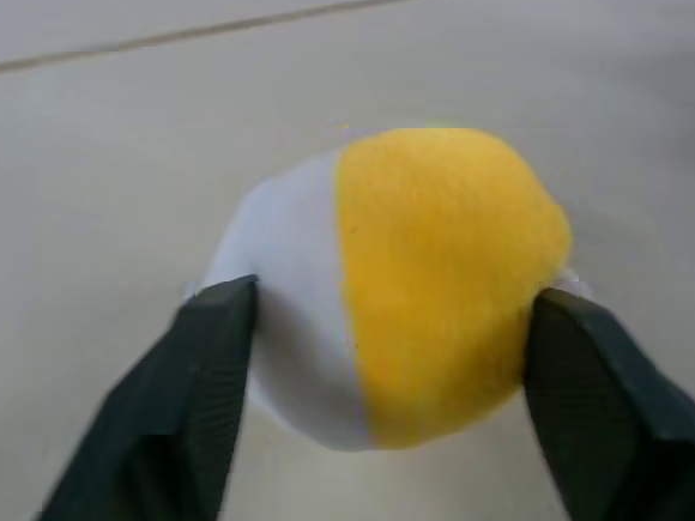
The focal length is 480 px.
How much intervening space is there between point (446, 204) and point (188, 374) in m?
0.052

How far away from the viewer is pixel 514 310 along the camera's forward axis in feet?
0.281

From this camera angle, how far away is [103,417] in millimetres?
63

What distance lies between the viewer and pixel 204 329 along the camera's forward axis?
72 millimetres

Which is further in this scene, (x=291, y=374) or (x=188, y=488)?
(x=291, y=374)

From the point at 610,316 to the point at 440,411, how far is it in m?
0.033

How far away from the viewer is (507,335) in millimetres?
86

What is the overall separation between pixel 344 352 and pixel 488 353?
2.6 centimetres

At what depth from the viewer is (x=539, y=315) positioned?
0.084 m

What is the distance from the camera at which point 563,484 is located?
2.94 inches

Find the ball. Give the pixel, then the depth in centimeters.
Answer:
[446, 273], 8.5 centimeters

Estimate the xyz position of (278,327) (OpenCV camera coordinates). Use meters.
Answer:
(-0.013, 0.013, 0.091)

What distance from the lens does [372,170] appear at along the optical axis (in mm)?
92

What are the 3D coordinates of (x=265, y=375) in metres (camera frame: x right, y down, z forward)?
(-0.017, 0.023, 0.095)

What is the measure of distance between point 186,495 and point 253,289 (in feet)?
0.126

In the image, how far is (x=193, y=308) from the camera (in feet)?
0.252

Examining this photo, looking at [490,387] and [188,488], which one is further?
[490,387]
